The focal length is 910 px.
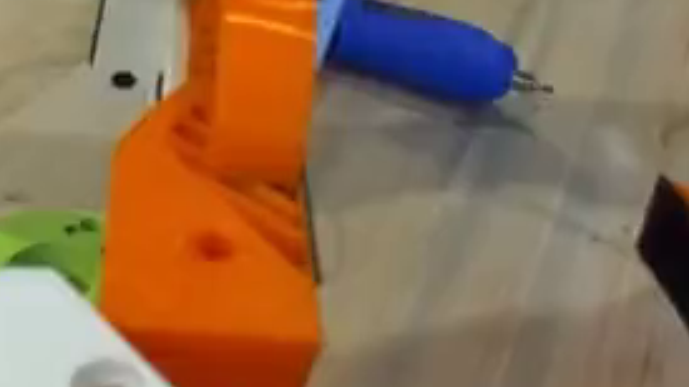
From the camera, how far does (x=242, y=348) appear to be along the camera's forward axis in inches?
5.22

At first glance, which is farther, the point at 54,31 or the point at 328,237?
the point at 54,31

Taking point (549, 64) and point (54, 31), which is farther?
point (549, 64)

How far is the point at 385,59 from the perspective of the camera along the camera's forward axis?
1.787 ft

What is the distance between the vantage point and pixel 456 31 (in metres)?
0.537

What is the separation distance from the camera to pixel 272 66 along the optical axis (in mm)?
170

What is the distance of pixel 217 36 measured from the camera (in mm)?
174

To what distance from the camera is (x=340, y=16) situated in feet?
1.804

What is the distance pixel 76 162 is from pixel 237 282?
1.111 feet

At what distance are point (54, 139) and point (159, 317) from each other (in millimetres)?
363

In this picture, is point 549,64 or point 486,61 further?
point 549,64

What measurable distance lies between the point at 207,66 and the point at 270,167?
1.01 inches

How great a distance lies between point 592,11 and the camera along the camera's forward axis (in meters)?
0.691

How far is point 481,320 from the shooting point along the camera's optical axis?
41.5 centimetres

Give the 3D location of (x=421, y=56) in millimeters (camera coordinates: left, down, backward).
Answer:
(-43, -79, -535)

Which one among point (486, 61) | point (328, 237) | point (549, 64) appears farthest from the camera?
point (549, 64)

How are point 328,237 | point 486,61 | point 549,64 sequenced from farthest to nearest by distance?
point 549,64 → point 486,61 → point 328,237

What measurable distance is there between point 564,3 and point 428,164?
253 mm

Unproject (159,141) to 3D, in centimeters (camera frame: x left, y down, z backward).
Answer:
(3.4, -1.0, -16.7)

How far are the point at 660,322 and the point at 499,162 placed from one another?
0.125m

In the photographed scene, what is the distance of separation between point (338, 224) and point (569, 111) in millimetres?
193

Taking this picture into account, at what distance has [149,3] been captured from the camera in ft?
0.840

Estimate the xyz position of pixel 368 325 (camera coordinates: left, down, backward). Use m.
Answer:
(-0.009, 0.056, -0.400)
